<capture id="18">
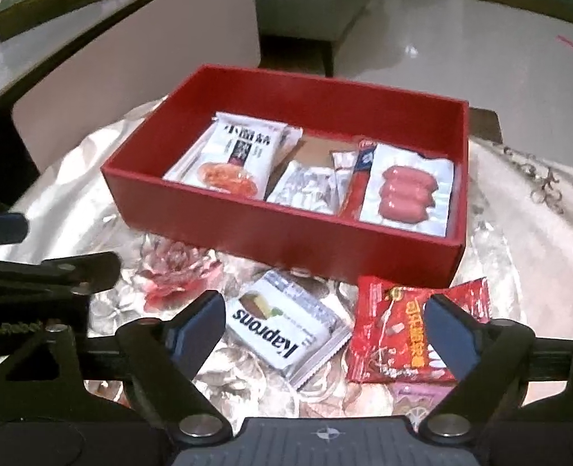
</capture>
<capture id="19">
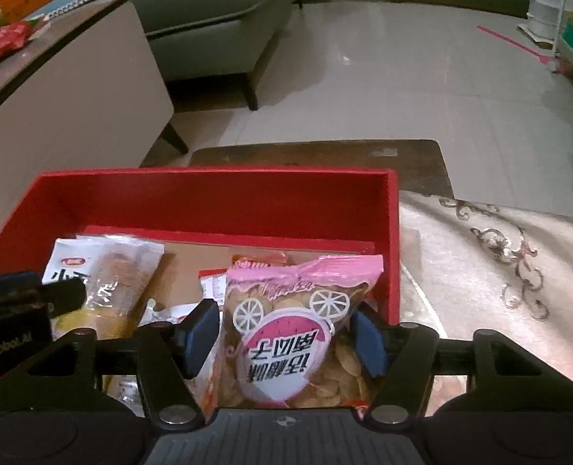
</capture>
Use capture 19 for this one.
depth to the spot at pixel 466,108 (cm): 77
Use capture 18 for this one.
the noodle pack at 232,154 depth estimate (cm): 36
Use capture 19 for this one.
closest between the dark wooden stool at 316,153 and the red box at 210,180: red box
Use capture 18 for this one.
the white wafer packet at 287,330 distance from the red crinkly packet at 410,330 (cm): 8
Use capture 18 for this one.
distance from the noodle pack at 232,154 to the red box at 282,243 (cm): 10
